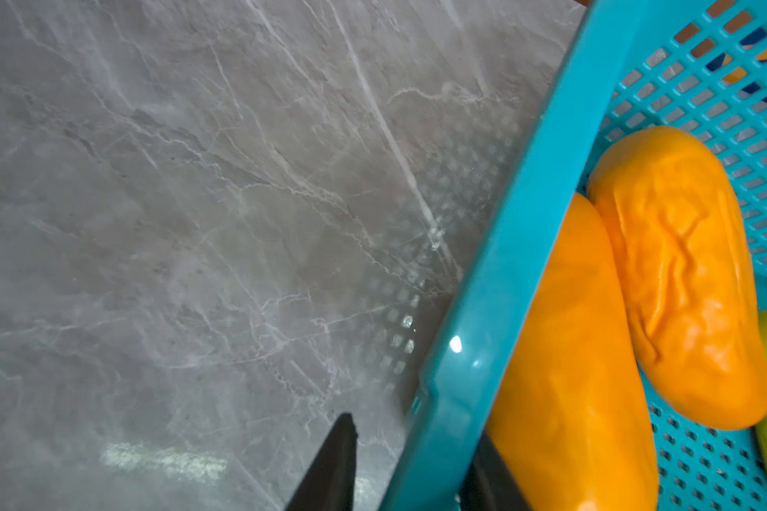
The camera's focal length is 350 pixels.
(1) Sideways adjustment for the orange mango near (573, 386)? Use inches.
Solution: 2.2 inches right.
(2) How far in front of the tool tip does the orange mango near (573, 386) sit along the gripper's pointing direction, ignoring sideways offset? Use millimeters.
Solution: Around 22 millimeters.
